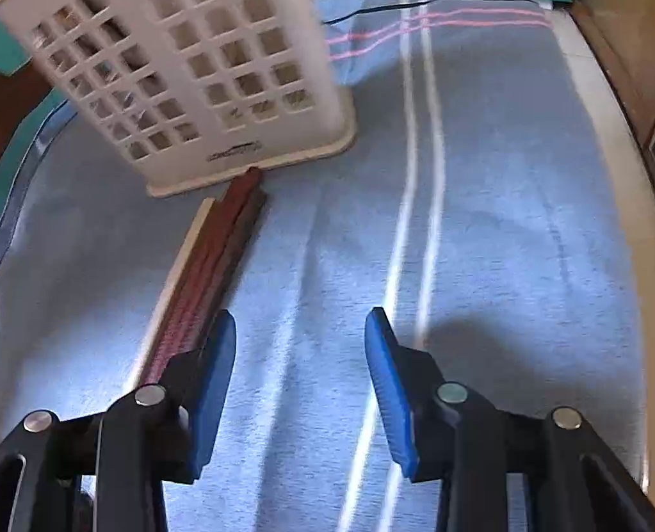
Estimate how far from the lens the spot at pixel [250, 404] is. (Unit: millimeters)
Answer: 146 millimeters
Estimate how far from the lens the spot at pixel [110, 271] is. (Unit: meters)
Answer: 0.20 meters
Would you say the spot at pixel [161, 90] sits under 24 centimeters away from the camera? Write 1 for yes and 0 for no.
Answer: 1
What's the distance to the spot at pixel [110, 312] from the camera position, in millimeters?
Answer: 189 millimeters
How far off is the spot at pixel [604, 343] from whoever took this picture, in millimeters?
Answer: 111 millimeters
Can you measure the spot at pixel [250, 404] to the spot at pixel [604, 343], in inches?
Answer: 5 inches
